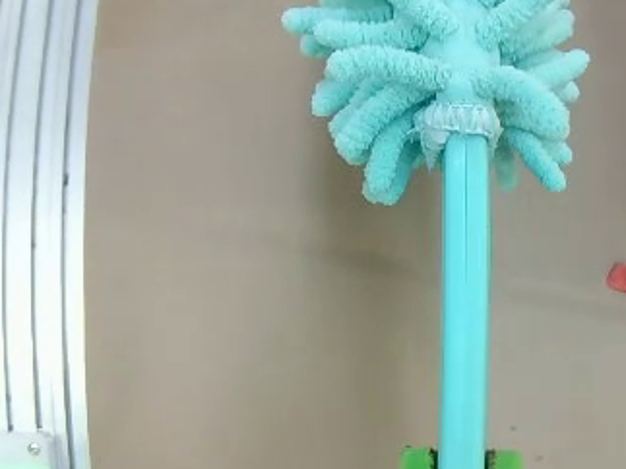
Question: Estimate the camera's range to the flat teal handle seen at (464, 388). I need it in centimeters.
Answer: About 12.7 cm.

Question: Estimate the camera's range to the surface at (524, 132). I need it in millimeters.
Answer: About 141 mm.

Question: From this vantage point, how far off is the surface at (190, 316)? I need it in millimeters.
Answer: About 449 mm.

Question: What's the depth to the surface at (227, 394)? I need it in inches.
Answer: About 17.3 in.

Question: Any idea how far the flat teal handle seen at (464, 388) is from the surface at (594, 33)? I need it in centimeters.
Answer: About 37.1 cm.

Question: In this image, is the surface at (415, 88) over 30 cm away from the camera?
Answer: No.

